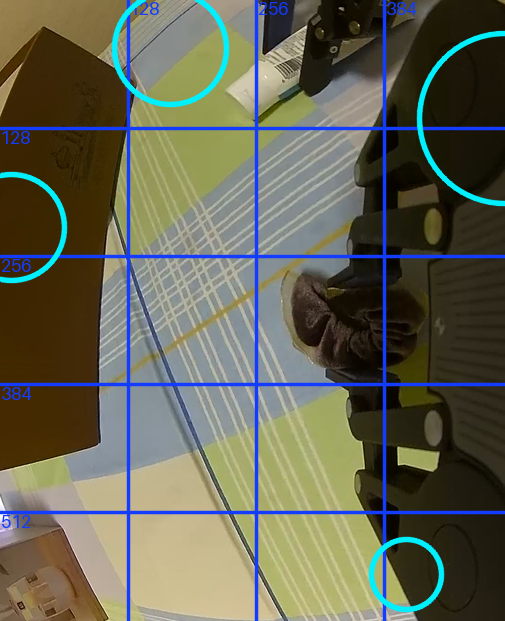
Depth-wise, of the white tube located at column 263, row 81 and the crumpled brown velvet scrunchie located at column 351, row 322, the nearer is the crumpled brown velvet scrunchie.
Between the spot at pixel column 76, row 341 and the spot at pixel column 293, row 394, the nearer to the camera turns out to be the spot at pixel column 293, row 394.
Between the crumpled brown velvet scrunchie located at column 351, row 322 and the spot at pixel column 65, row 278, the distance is 20 centimeters.
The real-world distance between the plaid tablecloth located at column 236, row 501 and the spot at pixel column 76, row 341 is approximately 16 centimeters.
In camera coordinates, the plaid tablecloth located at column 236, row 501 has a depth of 19 centimeters.
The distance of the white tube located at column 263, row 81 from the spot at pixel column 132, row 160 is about 14 centimeters.
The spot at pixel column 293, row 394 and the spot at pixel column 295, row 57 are 20 centimeters apart.
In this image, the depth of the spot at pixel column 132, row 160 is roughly 26 centimeters.
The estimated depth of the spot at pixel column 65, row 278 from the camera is 23 centimeters.
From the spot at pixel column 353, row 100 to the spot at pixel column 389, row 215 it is 14 centimeters.
